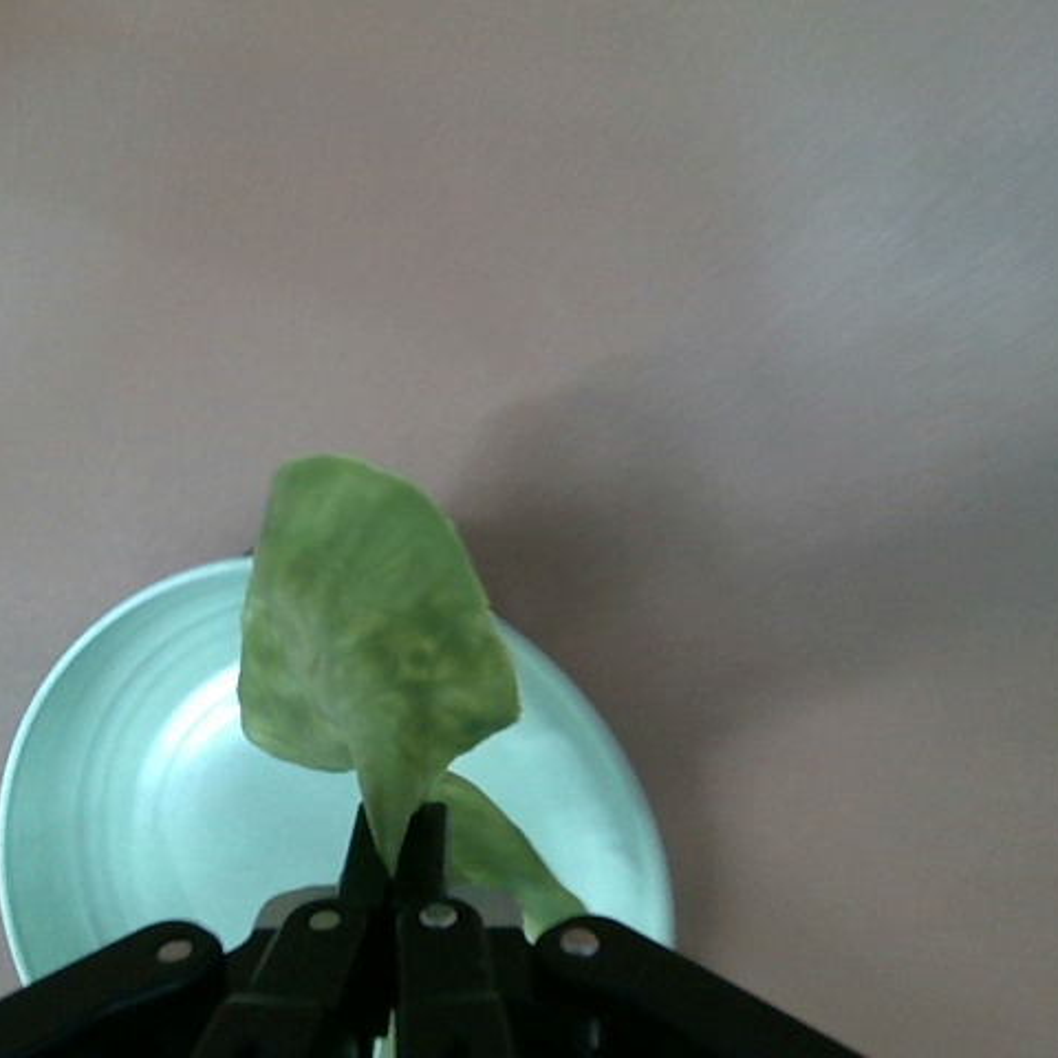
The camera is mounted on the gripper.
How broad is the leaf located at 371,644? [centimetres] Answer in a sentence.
In reality, the leaf located at 371,644 is 6cm wide.
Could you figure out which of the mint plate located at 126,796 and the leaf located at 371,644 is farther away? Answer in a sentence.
For the mint plate located at 126,796 versus the leaf located at 371,644, the deeper object is the mint plate.
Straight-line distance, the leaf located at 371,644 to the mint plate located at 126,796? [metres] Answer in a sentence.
In the real scene, the leaf located at 371,644 and the mint plate located at 126,796 are separated by 0.16m, point to point.
